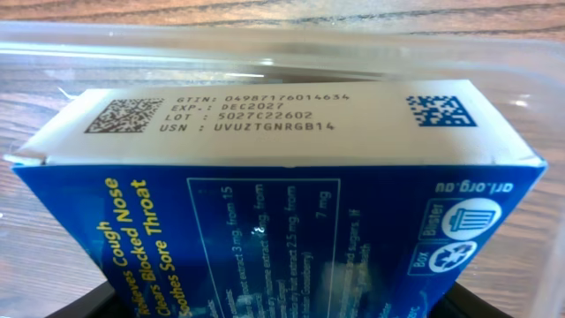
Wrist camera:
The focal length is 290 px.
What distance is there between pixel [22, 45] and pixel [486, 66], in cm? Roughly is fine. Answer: about 26 centimetres
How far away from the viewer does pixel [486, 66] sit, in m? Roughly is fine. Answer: about 0.14 metres
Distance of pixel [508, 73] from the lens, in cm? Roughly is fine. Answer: about 14 centimetres
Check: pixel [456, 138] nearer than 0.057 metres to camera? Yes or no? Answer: yes
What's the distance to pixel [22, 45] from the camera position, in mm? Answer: about 169 millimetres
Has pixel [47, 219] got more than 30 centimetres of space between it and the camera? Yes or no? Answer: no
